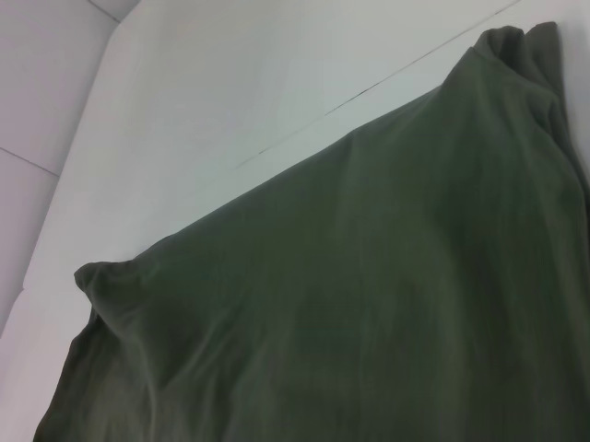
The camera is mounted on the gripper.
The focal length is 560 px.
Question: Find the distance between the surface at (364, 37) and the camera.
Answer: About 0.455 m

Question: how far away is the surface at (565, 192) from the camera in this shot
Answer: About 0.252 m

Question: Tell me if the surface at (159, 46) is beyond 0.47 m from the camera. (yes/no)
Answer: Yes

